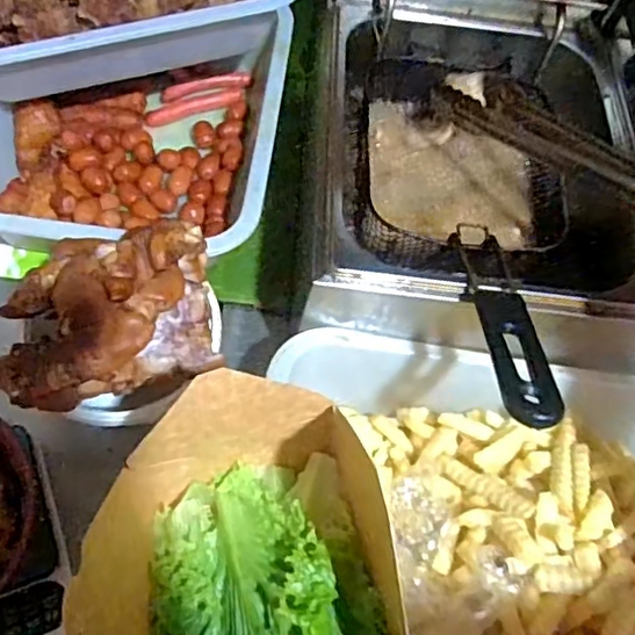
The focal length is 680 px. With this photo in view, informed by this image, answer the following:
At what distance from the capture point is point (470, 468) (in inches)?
23.15

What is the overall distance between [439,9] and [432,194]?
0.195m

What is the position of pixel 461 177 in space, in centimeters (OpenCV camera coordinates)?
(14.1, -14.1, 70.1)

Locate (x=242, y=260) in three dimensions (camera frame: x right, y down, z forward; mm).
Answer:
(-78, -58, 690)

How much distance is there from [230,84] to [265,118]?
17.2 cm

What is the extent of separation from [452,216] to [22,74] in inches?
17.14

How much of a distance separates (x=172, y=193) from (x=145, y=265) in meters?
0.220

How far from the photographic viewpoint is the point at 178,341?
53.3 centimetres

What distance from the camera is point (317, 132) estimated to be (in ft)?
2.267

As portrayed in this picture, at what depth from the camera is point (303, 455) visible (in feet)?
1.618

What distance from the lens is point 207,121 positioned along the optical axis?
0.767m

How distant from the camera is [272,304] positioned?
0.686 meters

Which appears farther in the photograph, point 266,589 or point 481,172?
point 481,172

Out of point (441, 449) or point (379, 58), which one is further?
point (379, 58)

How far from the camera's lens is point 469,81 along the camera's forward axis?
664mm

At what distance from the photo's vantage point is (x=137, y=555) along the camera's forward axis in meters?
0.425

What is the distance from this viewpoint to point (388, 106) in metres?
0.725

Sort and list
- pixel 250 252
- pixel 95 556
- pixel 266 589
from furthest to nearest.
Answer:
pixel 250 252
pixel 266 589
pixel 95 556

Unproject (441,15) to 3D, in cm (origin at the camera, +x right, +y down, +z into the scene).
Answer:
(12.5, -31.0, 71.1)

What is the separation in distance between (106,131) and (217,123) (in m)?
0.129

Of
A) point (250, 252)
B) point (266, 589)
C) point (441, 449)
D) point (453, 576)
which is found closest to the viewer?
point (266, 589)

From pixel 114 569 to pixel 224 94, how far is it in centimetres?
56.9

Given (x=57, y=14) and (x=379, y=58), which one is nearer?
(x=57, y=14)
